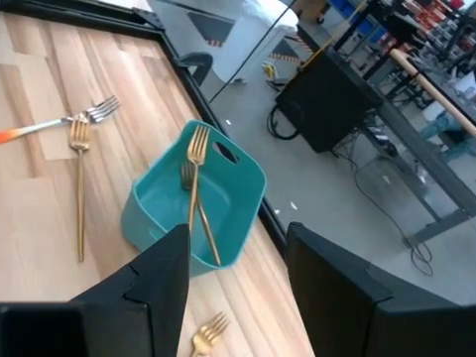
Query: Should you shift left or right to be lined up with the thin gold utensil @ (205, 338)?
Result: Left
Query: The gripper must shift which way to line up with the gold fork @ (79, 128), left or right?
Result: Left
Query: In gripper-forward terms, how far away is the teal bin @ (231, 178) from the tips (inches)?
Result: 14.8 inches
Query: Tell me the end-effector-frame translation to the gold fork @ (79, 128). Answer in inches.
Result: Left: 7.8 inches / down: 1.4 inches / forward: 14.0 inches
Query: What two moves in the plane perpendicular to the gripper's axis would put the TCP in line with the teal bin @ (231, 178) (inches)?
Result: Right: 0.8 inches / down: 4.7 inches
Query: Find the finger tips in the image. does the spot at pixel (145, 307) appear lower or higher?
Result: Lower
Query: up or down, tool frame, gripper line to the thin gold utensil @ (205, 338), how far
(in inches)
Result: Down: 9.6 inches
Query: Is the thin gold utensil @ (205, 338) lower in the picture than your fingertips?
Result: Yes
